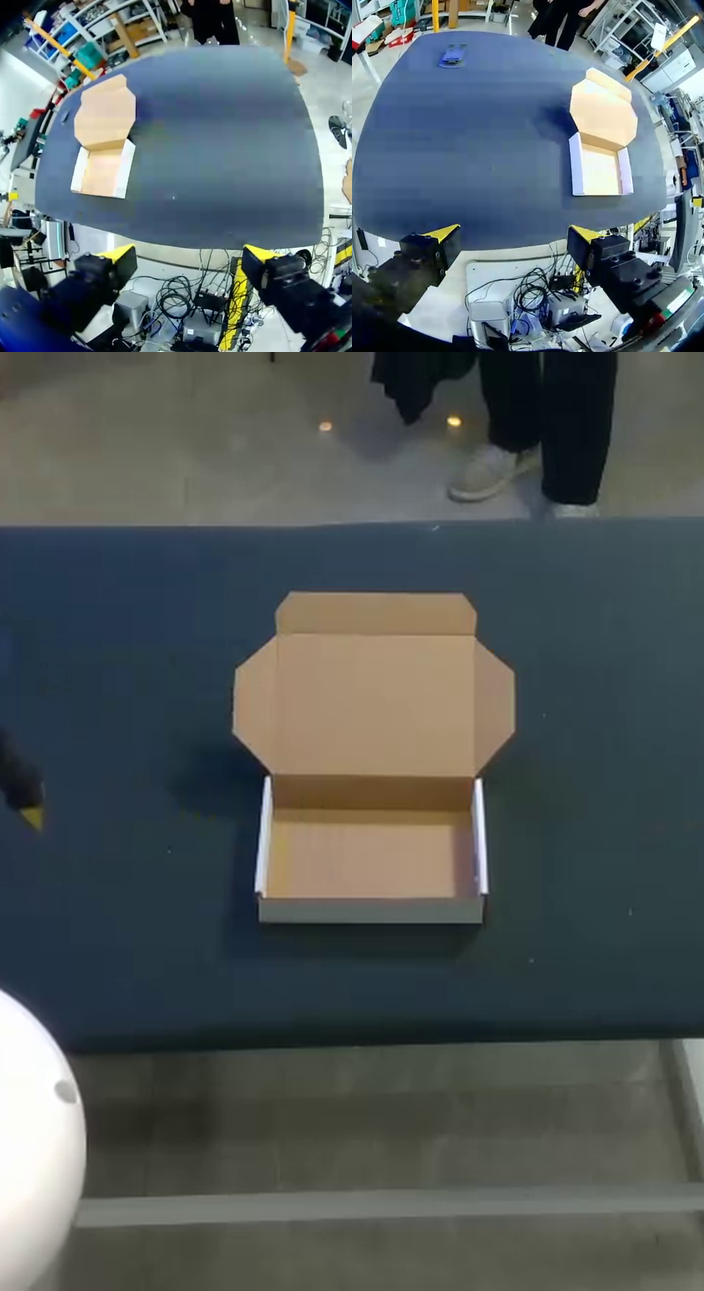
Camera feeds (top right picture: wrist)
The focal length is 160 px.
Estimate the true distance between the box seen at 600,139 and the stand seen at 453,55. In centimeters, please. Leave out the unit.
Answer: 47.0
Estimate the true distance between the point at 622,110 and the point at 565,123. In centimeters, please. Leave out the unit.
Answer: 18.2
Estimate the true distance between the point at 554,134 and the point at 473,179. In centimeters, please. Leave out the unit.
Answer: 21.3
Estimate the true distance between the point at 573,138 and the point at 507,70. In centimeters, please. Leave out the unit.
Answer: 26.8
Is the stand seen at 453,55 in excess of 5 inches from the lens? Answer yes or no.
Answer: yes
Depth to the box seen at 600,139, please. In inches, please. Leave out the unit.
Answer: 14.5
